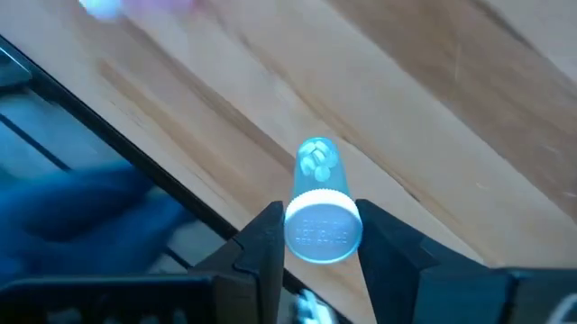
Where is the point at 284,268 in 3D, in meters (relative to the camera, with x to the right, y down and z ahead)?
(-0.009, 0.093, 0.255)

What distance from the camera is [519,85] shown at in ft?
0.467

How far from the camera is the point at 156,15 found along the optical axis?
191mm

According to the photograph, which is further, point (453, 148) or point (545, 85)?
point (453, 148)

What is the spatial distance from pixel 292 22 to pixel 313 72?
30 mm

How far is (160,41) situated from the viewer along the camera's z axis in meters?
0.198

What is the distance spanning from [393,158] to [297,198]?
103 millimetres

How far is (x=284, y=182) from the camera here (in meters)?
0.216

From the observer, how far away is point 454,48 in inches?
5.69

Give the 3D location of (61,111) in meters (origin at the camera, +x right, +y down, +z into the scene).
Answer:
(-0.208, -0.046, 0.257)

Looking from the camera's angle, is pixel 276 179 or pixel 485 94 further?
pixel 276 179

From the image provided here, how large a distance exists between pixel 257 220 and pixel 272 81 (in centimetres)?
11.9

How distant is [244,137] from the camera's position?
0.688 feet

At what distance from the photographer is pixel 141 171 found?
0.261 meters

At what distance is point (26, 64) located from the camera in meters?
0.241

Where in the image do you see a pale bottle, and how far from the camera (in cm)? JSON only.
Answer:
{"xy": [317, 202], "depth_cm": 9.1}

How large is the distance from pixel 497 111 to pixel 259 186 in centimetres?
15.9

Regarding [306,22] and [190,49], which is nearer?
[306,22]
